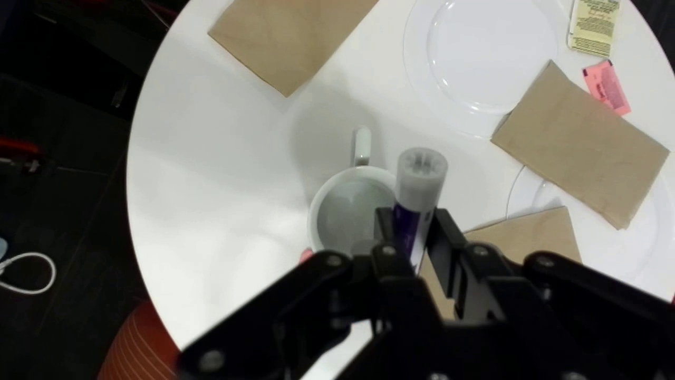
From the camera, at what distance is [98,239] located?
3.632 feet

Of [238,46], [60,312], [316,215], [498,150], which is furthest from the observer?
[60,312]

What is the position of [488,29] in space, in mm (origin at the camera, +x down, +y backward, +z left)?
(-179, -430, -163)

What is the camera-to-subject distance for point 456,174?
1.390 feet

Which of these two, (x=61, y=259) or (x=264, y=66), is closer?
(x=264, y=66)

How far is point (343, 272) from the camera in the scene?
115mm

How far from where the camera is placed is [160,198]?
389 millimetres

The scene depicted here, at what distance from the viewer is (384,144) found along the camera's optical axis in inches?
16.34

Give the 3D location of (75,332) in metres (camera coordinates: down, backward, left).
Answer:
(0.400, -1.099, 0.753)

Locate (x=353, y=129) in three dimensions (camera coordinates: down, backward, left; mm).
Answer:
(-66, -412, -13)

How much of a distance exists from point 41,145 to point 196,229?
40.24 inches

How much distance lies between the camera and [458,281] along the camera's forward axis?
12.7cm

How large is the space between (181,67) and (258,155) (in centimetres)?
11.7

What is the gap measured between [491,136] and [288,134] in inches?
8.77

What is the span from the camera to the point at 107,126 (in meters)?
1.12

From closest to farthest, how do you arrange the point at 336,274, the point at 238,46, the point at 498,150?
the point at 336,274 → the point at 238,46 → the point at 498,150

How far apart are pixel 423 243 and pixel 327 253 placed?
2.13 inches

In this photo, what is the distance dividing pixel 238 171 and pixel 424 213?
286mm

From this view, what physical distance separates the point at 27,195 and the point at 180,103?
1.02 m

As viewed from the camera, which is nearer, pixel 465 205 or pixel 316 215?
pixel 316 215

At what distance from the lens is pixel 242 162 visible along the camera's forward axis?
15.70 inches

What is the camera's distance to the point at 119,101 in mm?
651

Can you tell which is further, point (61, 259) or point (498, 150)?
point (61, 259)
